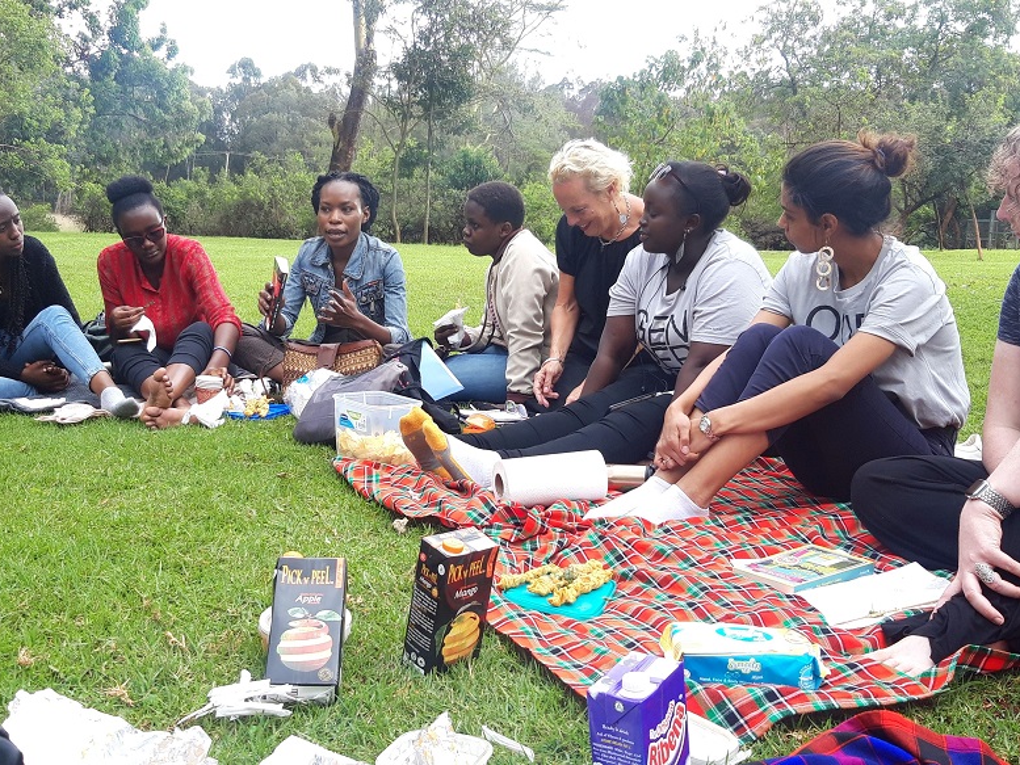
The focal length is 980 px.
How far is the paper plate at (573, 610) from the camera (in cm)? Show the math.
Endpoints: (502, 596), (615, 590)
Actual size ~ 30.0 cm
Size in pixels = sqrt((615 - 502)**2 + (596 - 590)**2) = 113 px
Distance = focal length * actual size / size in pixels = 980 * 30.0 / 113 = 260.2 cm
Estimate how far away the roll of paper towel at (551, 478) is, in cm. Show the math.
Endpoints: (493, 484), (608, 474)
Actual size ~ 38.9 cm
Size in pixels = sqrt((608 - 493)**2 + (484 - 474)**2) = 115 px
Distance = focal length * actual size / size in pixels = 980 * 38.9 / 115 = 331.5 cm
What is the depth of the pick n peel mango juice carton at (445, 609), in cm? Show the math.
Endpoints: (462, 529), (436, 673)
Actual size ~ 31.9 cm
Size in pixels = sqrt((462 - 436)**2 + (673 - 529)**2) = 146 px
Distance = focal length * actual size / size in pixels = 980 * 31.9 / 146 = 214.1 cm
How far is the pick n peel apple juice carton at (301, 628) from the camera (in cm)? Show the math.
Endpoints: (340, 557), (328, 701)
Actual size ~ 30.8 cm
Size in pixels = sqrt((340 - 328)**2 + (701 - 557)**2) = 144 px
Distance = focal length * actual size / size in pixels = 980 * 30.8 / 144 = 209.6 cm
